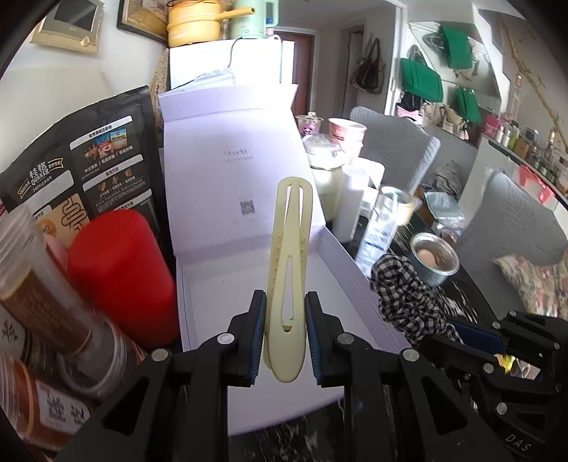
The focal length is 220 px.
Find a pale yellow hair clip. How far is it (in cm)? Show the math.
Position in the image: (289, 256)
Edges: (268, 278), (305, 280)
Span in pixels = sqrt((305 - 268)^2 + (280 - 278)^2) = 37 px
Physical span ≈ 2.0 cm
Distance from the camera = focal length * physical span / span in pixels = 220 * 2.0 / 37 = 11.9 cm
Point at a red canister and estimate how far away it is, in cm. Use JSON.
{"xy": [120, 269], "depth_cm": 14.3}
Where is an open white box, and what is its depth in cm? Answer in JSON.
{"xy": [219, 284], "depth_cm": 30.1}
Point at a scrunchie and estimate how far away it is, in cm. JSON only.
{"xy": [404, 298], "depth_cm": 11.0}
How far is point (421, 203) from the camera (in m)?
1.577
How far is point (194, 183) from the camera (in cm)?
28.2
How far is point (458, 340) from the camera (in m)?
0.095
